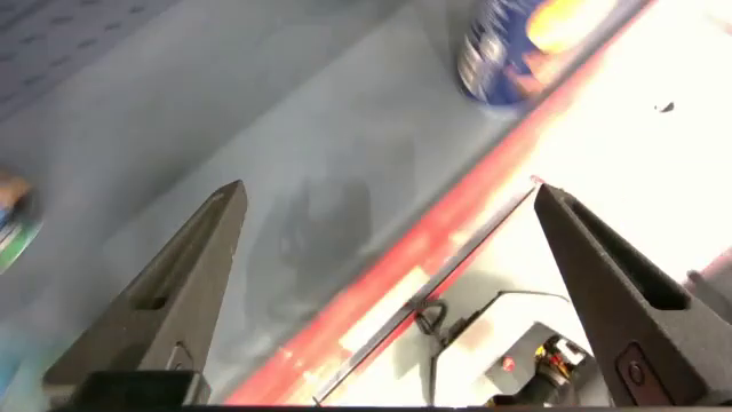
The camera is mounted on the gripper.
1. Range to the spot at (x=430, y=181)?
27.6 centimeters
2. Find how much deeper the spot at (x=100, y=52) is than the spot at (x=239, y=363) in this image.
7.7 centimeters
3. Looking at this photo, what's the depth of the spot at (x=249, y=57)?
31.5 centimeters
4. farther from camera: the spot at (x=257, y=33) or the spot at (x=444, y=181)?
the spot at (x=257, y=33)
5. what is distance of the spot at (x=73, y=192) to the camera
28.2 centimeters
